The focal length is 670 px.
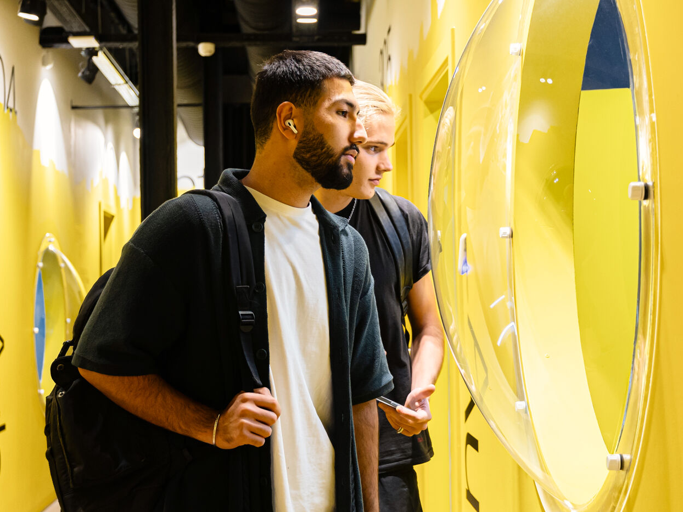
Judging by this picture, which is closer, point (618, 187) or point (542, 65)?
point (618, 187)

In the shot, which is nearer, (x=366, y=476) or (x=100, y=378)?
(x=100, y=378)

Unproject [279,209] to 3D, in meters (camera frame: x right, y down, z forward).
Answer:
(-0.12, -0.09, 1.33)

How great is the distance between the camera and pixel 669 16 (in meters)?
0.88

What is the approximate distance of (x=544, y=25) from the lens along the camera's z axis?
4.18ft

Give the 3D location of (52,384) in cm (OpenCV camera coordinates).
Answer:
(-224, 100, 521)

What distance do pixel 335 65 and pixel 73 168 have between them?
215 inches

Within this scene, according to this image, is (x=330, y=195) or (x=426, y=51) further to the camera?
(x=426, y=51)

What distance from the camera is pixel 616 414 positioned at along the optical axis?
1.06 meters

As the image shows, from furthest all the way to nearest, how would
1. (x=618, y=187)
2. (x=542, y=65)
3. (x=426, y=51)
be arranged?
(x=426, y=51) → (x=542, y=65) → (x=618, y=187)

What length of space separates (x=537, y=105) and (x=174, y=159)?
2.76 metres

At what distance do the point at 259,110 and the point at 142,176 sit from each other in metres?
2.48

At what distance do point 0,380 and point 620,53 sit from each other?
4.35 m

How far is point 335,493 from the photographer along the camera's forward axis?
1.25m

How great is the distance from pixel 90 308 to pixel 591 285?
0.89 metres

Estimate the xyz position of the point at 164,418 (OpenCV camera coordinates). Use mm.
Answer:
(-297, 272, 1126)

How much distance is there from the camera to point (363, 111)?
1964 mm

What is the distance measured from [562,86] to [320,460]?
0.84 metres

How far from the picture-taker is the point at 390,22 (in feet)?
14.2

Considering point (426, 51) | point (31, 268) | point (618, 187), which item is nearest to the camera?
point (618, 187)

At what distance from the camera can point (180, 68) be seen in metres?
7.75

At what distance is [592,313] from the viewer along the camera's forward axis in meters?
1.18

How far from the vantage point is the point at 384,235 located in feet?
6.45
